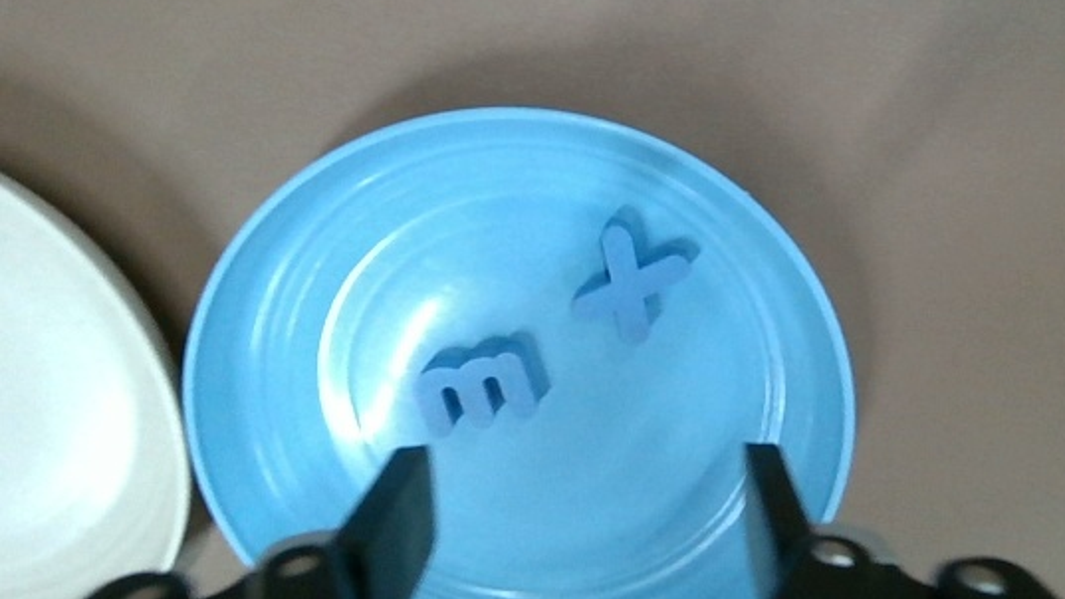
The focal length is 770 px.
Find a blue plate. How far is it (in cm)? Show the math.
Pixel: (536, 294)
Opposite edges: (185, 387), (849, 387)
Apparent size = 849 - 185 = 664 px
Physical size ≈ 19.3 cm
Depth = focal length · physical size / apparent size = 770 · 19.3 / 664 = 22.4 cm
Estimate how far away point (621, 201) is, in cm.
23.1
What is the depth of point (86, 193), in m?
0.23
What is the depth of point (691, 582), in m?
0.26
